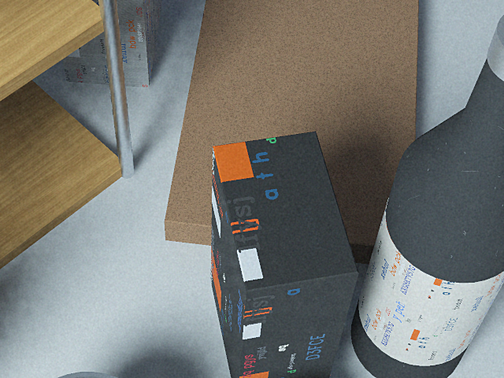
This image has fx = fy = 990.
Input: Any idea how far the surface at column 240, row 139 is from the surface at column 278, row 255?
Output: 9 inches
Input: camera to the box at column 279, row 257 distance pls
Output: 20 inches
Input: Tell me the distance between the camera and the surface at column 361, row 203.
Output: 27 inches
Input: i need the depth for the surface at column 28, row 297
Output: 26 inches
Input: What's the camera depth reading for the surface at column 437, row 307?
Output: 21 inches
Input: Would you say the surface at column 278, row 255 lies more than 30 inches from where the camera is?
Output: nope
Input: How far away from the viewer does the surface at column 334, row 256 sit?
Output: 20 inches
